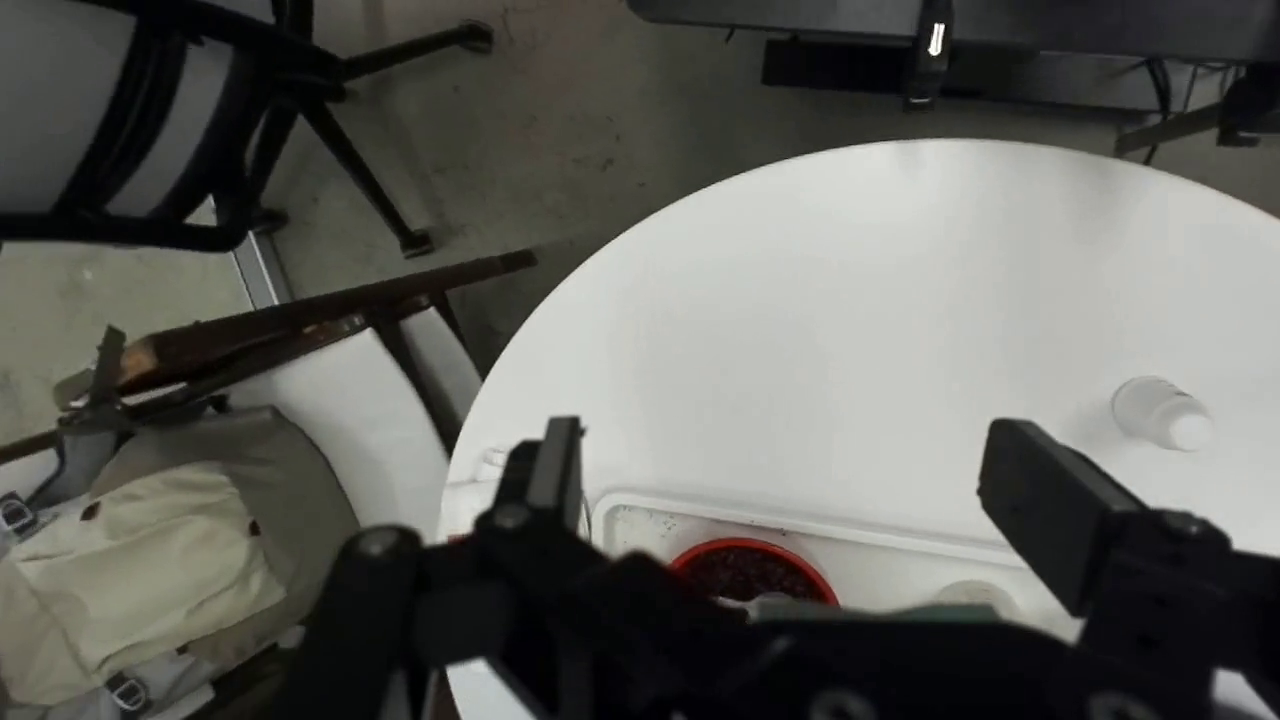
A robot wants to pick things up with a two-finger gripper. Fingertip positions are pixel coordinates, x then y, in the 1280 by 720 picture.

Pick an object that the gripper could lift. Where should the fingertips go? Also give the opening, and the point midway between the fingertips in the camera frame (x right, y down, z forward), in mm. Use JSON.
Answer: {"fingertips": [[1129, 445], [1195, 380]], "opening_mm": 61, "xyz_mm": [371, 39, 521]}

